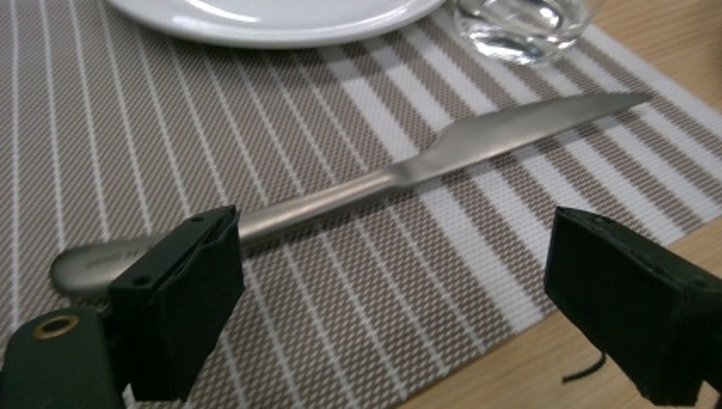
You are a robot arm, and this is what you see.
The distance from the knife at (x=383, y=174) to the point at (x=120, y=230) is 9.0 cm.
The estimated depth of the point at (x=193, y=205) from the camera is 12.8 cm.
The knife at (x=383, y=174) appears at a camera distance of 13.0 cm.
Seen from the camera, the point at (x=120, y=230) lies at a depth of 12.1 cm.
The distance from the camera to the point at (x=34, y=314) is 10.6 cm.
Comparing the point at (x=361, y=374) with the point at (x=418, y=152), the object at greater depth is the point at (x=418, y=152).
